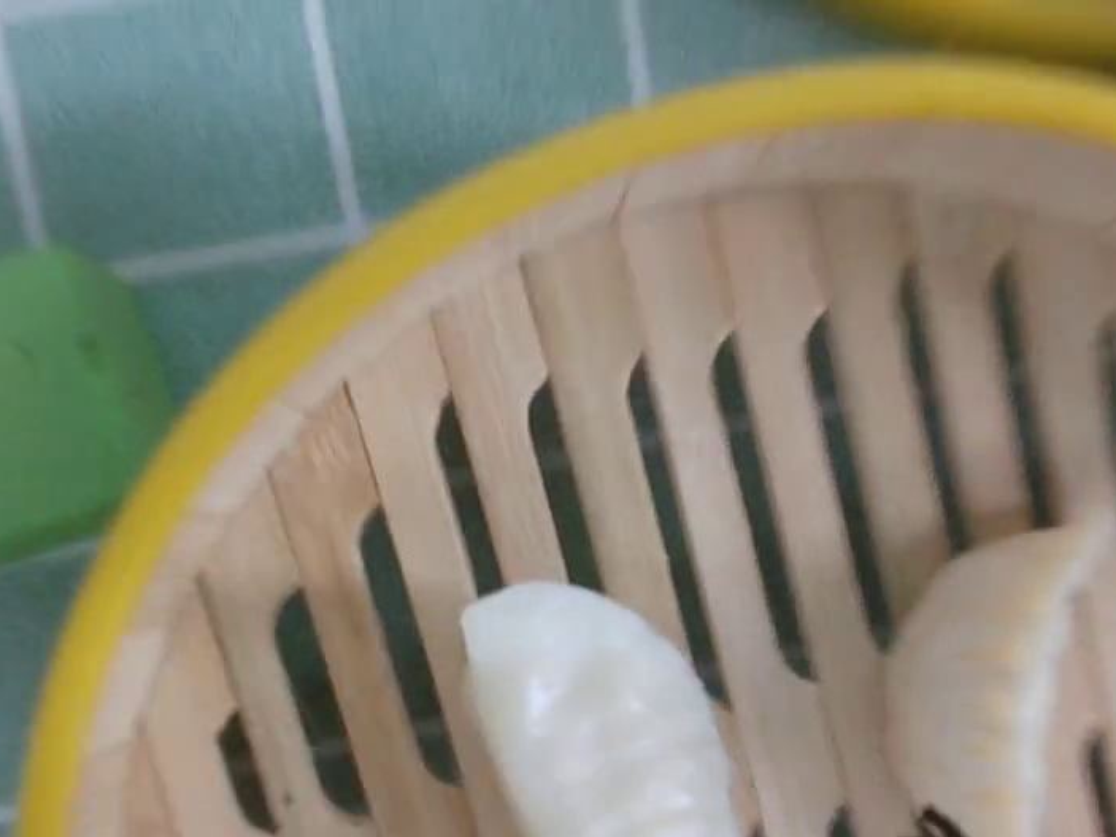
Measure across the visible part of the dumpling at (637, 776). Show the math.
Real size ≈ 3.4 cm
Opposite edges: (518, 824), (721, 743)
Size in the image = √((721 - 518)² + (824 - 743)²) = 219 px
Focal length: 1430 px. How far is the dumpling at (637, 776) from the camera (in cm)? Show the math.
Depth = focal length · real size / size in the image = 1430 · 3.4 / 219 = 22.2 cm
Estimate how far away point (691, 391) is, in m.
0.230
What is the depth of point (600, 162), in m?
0.191
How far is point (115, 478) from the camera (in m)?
0.217
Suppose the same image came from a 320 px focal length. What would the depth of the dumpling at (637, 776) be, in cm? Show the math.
Depth = focal length · real size / size in the image = 320 · 3.4 / 219 = 5.0 cm
